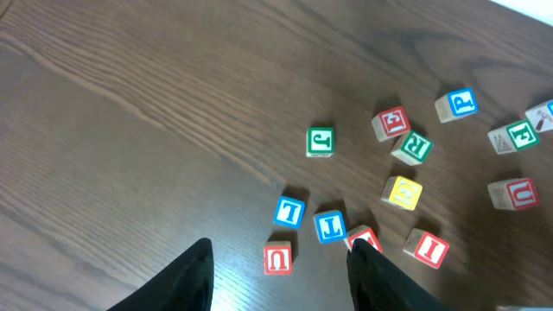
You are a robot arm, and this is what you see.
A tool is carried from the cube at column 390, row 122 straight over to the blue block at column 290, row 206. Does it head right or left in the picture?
left

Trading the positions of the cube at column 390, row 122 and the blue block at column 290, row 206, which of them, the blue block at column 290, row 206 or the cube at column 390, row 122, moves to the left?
the cube

